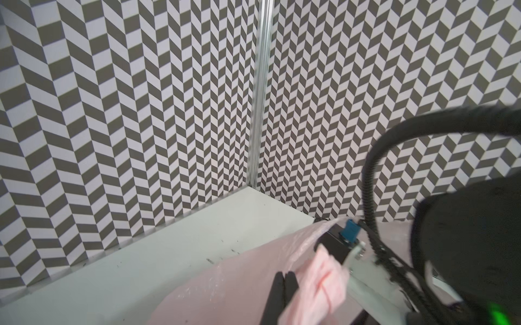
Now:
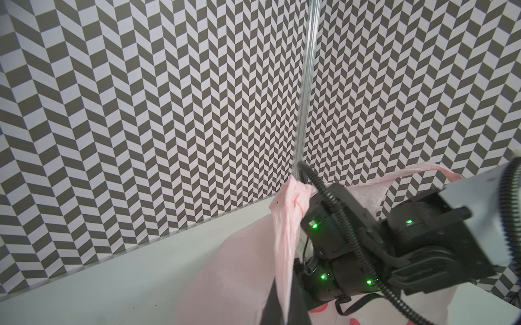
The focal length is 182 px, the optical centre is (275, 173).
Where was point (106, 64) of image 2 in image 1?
out of view
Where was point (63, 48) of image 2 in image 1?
out of view
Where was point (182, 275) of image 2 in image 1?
out of view
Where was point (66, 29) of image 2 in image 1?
out of view
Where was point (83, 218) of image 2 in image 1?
out of view
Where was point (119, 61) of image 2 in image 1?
out of view
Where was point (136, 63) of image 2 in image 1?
out of view
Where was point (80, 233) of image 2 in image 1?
out of view
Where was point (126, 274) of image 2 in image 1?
out of view
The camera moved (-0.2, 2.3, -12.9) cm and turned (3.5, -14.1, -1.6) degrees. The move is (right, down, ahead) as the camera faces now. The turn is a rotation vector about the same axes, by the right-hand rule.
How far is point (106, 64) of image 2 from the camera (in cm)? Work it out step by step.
In image 1: out of view, so can't triangulate
Depth: about 34.2 cm
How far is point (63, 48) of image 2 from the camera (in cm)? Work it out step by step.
In image 1: out of view, so can't triangulate
Depth: about 30.3 cm
